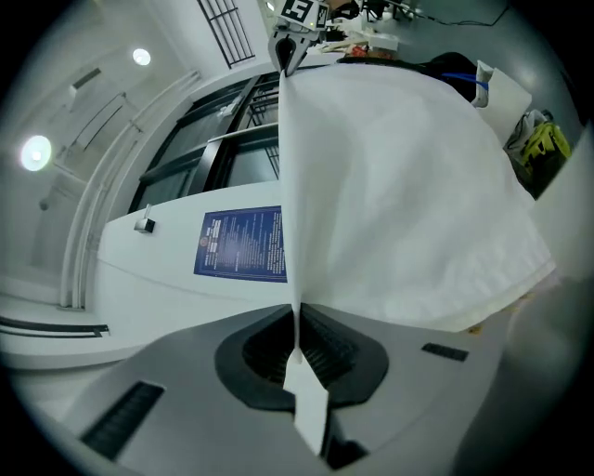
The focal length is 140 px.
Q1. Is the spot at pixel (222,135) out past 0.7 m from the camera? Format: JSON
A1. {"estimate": true}

